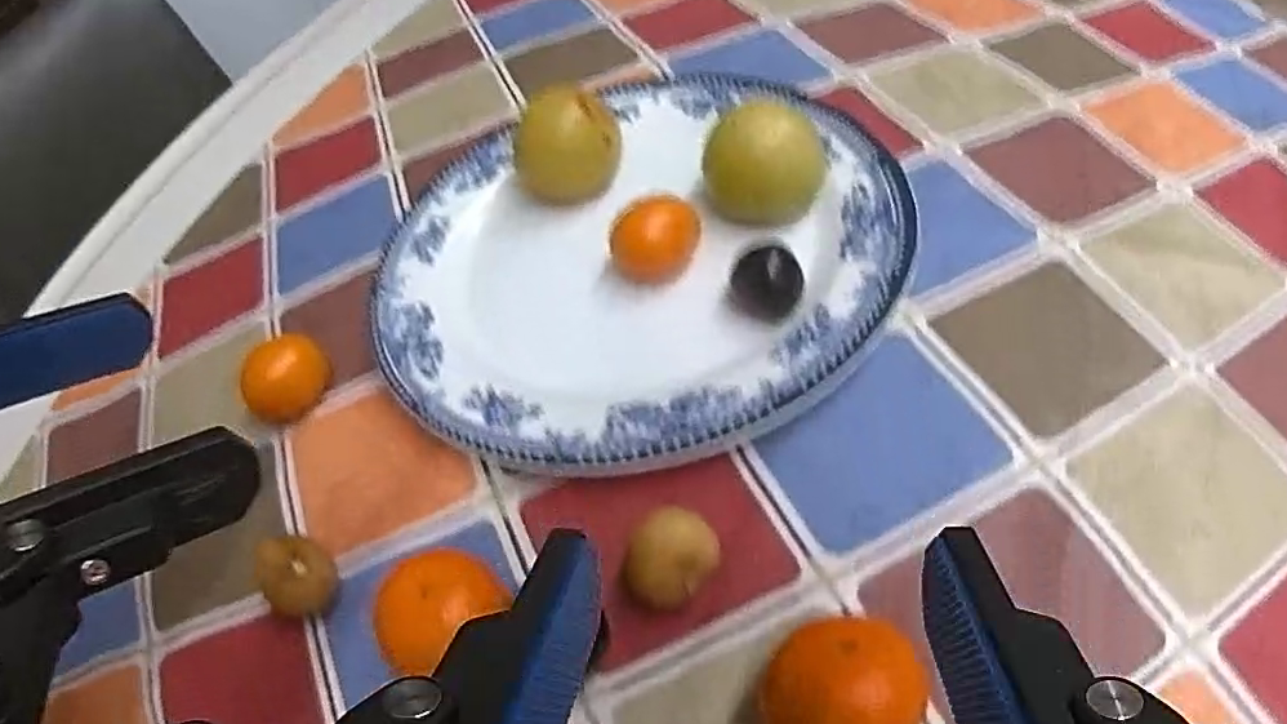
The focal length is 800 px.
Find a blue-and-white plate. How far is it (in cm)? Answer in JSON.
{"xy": [516, 343], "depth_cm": 28.4}
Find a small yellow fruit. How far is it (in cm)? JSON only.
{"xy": [673, 553], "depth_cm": 20.4}
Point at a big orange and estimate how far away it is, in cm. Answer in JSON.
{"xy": [846, 682], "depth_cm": 16.7}
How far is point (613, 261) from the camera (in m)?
0.31
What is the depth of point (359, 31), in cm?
51.2
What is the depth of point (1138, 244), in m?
0.30
